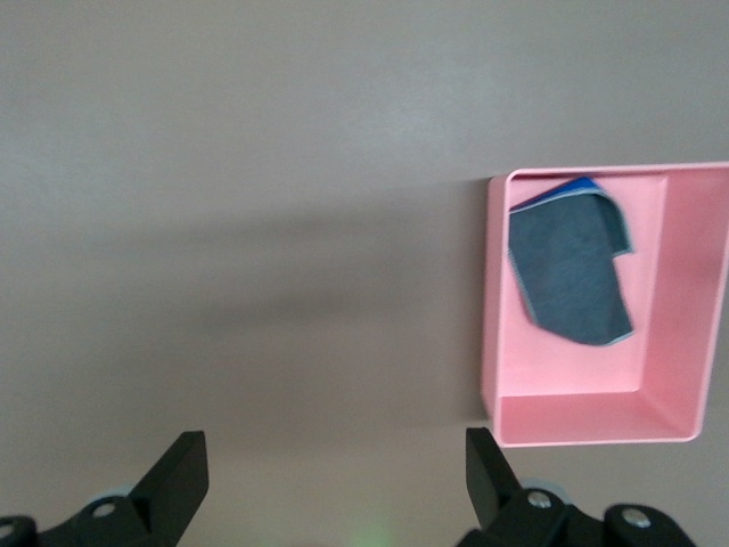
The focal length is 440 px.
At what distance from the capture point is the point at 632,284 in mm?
576

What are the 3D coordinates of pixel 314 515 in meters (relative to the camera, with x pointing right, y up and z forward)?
(-0.079, -0.364, 0.663)

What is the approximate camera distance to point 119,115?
1.713 feet

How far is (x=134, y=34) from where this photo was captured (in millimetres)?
502

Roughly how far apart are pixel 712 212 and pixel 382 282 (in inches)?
15.02

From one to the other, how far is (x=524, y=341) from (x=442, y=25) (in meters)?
0.406

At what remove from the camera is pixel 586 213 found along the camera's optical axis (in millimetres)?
533

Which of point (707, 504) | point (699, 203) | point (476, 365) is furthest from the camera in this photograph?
point (707, 504)

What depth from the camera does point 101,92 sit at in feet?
1.692

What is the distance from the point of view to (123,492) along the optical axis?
0.652 meters

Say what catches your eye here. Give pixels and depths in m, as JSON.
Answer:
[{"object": "pink bin", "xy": [591, 422], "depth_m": 0.554}, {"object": "cloth", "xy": [568, 267], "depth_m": 0.549}]

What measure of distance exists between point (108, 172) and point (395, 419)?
0.495 metres

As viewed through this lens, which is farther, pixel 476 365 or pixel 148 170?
pixel 476 365

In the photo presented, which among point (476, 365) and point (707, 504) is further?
point (707, 504)

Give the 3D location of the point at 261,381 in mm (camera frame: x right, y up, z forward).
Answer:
(-146, -146, 607)

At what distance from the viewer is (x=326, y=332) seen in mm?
590

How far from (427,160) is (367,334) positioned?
23.8cm

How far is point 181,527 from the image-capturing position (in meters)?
0.130
